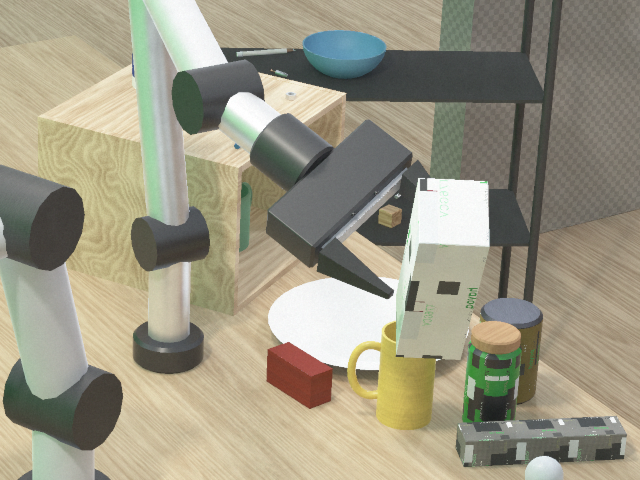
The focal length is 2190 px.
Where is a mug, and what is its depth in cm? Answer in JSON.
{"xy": [397, 383], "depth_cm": 251.1}
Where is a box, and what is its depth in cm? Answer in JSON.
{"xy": [540, 440], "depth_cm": 246.8}
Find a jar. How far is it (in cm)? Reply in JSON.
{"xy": [492, 373], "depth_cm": 249.2}
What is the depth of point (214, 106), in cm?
217.6
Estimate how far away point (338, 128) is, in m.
2.935
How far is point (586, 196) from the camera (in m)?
4.843
